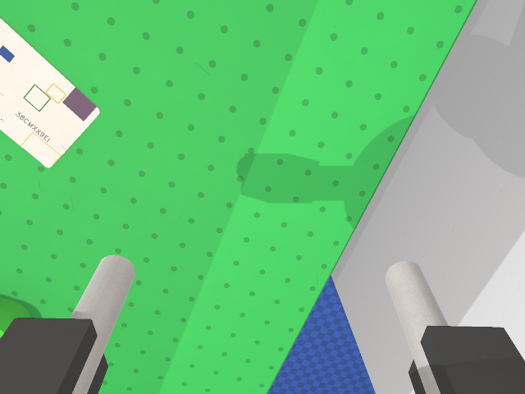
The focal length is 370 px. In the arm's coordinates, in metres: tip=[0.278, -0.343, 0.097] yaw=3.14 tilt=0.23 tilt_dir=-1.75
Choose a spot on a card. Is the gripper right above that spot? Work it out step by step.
Card: pixel (38, 101)
Going straight down, the gripper lands at: (255, 184)
Error right in the picture: about -0.132 m
Error up in the picture: about 0.053 m
Picture right, in the arm's axes = (cos(yaw), sin(yaw)) = (cos(3.14), sin(3.14)) = (-1.000, 0.002)
Picture up, in the arm's axes = (-sin(yaw), cos(yaw)) = (-0.002, -1.000)
Move = error right * picture right + error up * picture up = -0.132 * (-1.000, 0.002) + 0.053 * (-0.002, -1.000) = (0.132, -0.053) m
Goal = tip + move = (0.278, -0.343) + (0.132, -0.053) = (0.410, -0.396) m
Distance to move = sqrt(0.132^2 + (-0.053)^2) = 0.142 m
Lined up (within 0.02 m)? 0.142 >= 0.02, so no
